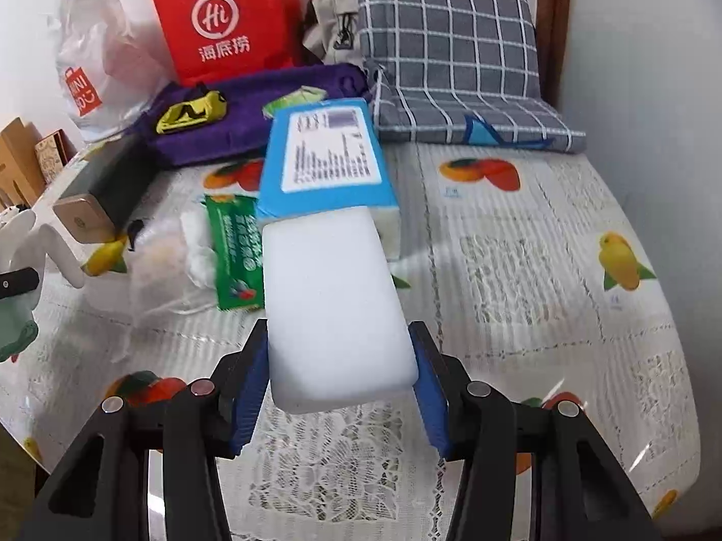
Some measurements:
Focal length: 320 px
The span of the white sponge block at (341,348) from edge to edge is 4.9 cm.
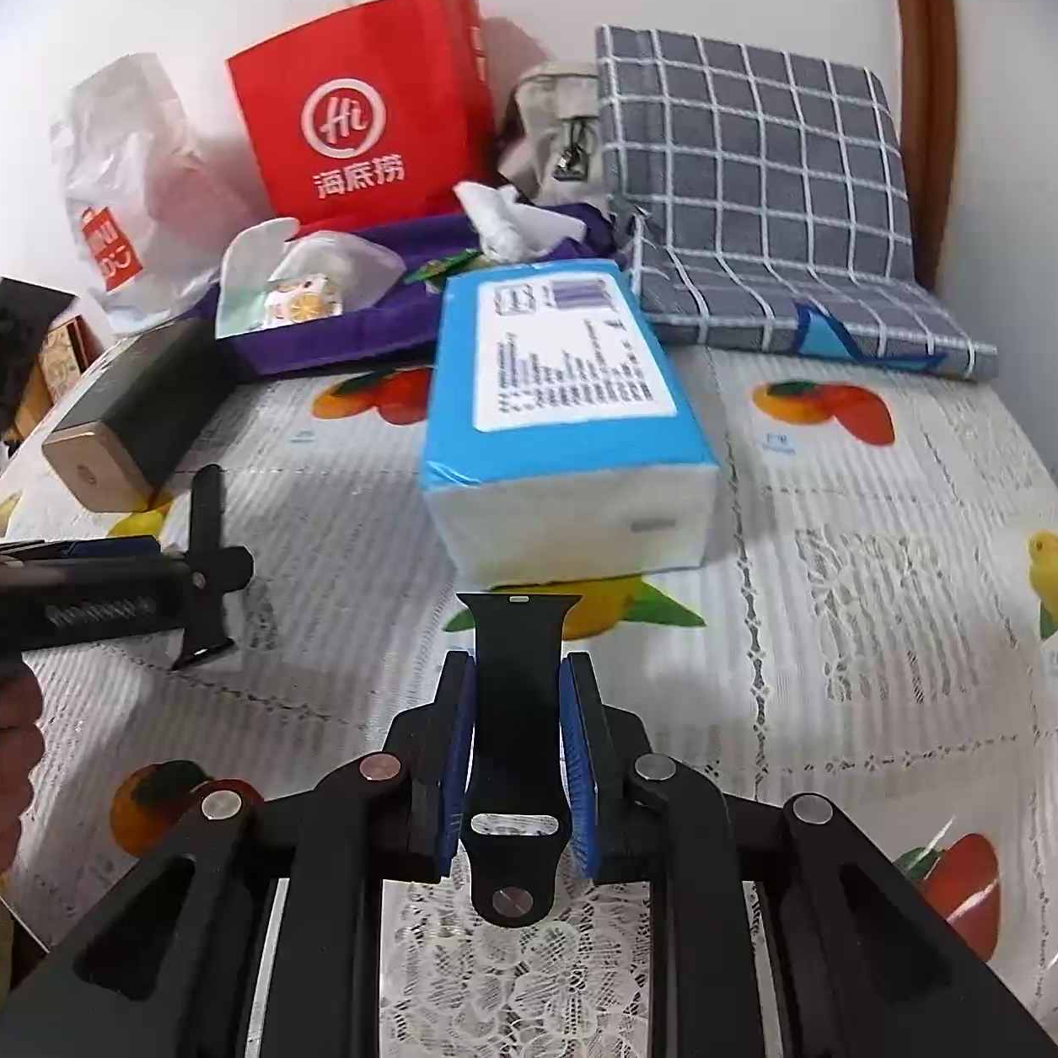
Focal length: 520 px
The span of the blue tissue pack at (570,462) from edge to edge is 8.5 cm.
